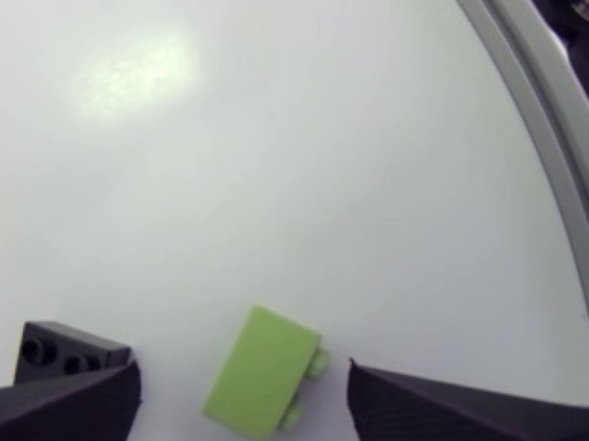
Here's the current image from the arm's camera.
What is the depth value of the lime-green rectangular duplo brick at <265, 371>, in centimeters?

About 10.4 centimeters.

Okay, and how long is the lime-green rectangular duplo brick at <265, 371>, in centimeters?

Around 3.1 centimeters long.

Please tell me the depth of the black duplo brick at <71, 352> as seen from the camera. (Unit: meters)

About 0.121 meters from the camera.

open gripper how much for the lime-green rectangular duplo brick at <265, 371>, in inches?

Approximately 0.7 inches.

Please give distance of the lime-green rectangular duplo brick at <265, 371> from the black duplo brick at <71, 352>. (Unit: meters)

I get 0.059 meters.

